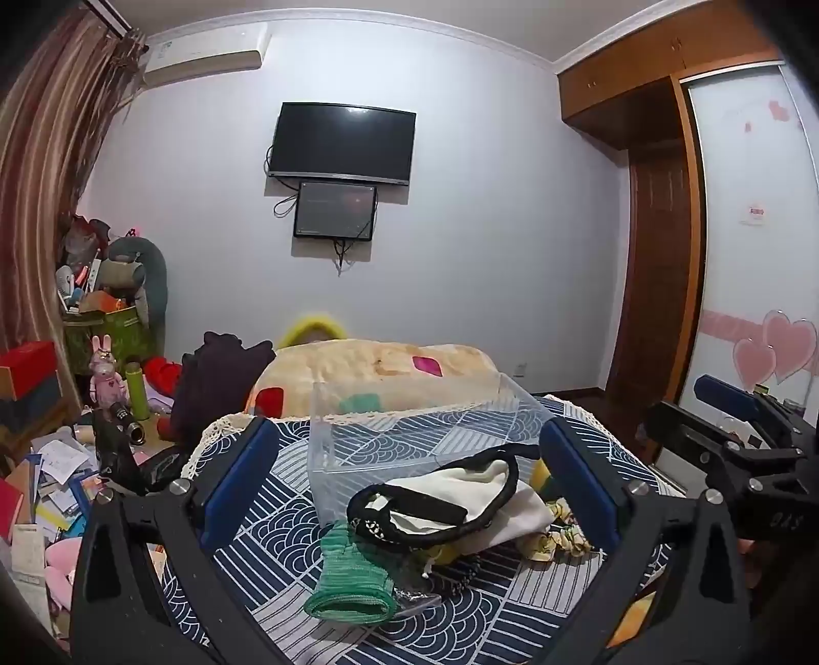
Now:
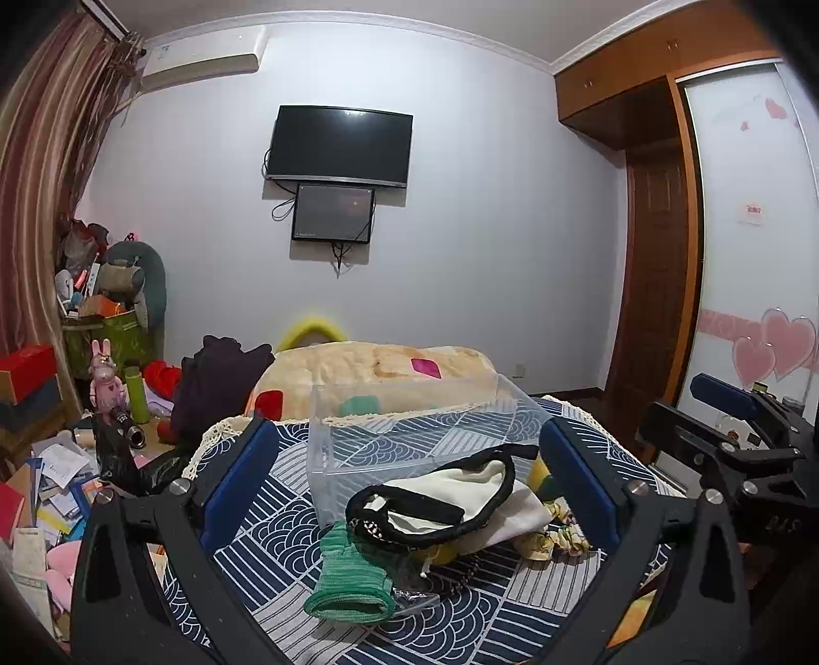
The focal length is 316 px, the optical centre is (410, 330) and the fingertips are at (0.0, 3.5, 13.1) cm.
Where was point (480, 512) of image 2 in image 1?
[483, 513]
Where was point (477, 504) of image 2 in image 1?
[480, 504]
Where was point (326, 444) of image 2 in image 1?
[327, 442]
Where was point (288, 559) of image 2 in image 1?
[288, 558]
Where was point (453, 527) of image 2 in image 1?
[455, 527]
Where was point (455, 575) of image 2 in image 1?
[457, 576]
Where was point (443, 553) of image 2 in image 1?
[445, 553]
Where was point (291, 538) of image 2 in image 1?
[291, 537]
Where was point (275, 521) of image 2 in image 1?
[275, 519]
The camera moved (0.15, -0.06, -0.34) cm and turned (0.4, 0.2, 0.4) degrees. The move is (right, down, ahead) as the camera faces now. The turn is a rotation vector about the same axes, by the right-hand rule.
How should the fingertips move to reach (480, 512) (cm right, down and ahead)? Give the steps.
Same point in image 1: (483, 513)
Lens distortion: too large to triangulate
Depth by eye ≈ 18.0 cm
Right of the camera ≈ 4.7 cm
Down from the camera ≈ 12.1 cm
Offset = (right, down, depth) - fingertips = (4.7, 12.1, 18.0) - (0.0, 3.5, 13.1) = (4.7, 8.6, 4.9) cm
Between the fingers? no
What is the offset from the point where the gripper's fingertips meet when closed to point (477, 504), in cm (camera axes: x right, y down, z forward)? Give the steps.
Same point in image 1: (480, 504)
Lens distortion: too large to triangulate
Depth by eye ≈ 19.1 cm
Right of the camera ≈ 4.7 cm
Down from the camera ≈ 12.0 cm
Offset = (right, down, depth) - fingertips = (4.7, 12.0, 19.1) - (0.0, 3.5, 13.1) = (4.7, 8.5, 6.0) cm
Between the fingers? no
